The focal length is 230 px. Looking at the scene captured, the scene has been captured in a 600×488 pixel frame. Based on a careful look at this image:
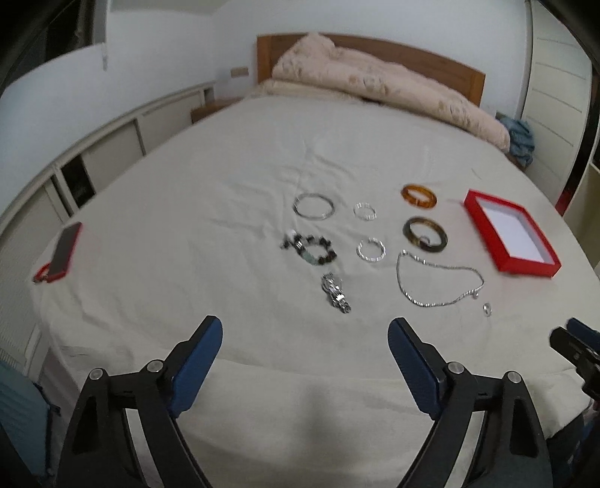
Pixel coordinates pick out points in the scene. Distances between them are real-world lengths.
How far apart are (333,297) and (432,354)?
0.606 ft

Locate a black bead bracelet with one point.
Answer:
(309,249)

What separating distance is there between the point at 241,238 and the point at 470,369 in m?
0.346

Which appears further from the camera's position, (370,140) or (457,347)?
(370,140)

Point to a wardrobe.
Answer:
(555,83)

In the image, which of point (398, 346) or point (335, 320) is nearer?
point (398, 346)

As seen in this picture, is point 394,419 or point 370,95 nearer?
point 394,419

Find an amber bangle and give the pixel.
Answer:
(419,195)

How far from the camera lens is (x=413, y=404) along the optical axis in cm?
17.3

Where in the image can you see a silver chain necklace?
[437,280]

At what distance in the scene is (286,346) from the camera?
219 mm

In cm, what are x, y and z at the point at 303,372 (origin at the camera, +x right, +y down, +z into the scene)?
(-0.2, 11.1, 20.1)

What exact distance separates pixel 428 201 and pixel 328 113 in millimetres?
709

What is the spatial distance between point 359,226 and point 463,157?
2.257 ft

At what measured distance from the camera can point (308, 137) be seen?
2.052ft

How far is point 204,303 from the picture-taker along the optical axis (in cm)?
24.9

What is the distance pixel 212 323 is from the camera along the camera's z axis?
99mm

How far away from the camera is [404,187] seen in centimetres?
42.7

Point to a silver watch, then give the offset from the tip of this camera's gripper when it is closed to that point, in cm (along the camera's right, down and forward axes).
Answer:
(336, 294), offset (3.6, 1.0, 13.3)

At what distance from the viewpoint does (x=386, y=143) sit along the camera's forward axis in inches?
24.70

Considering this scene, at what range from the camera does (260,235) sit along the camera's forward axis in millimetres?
328

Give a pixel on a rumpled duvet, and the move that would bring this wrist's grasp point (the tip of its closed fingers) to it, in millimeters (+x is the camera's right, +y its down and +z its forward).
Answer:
(379, 86), offset (439, -1034, 921)

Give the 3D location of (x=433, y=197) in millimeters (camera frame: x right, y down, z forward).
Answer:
(263, -118, 410)
